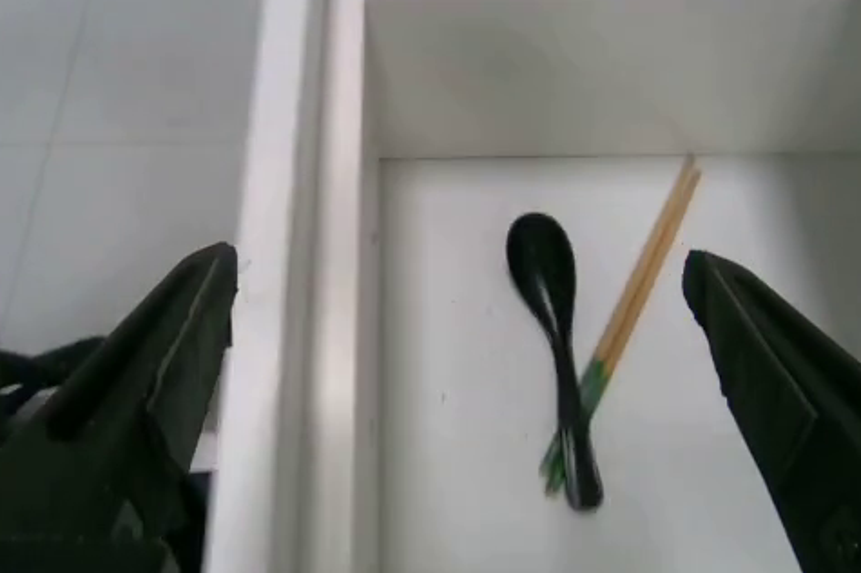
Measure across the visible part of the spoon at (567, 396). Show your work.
True size ≈ 15.7 cm
Endpoints: (532, 215), (590, 508)
Size in pixels = sqrt((590 - 532)^2 + (508 - 215)^2) = 299 px
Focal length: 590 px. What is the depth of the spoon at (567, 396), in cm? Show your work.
Distance from the camera = focal length * true size / size in pixels = 590 * 15.7 / 299 = 31.0 cm
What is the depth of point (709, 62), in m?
0.314
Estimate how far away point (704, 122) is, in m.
0.355
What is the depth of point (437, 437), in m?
0.317
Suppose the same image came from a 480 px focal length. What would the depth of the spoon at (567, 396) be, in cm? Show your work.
Distance from the camera = focal length * true size / size in pixels = 480 * 15.7 / 299 = 25.2 cm
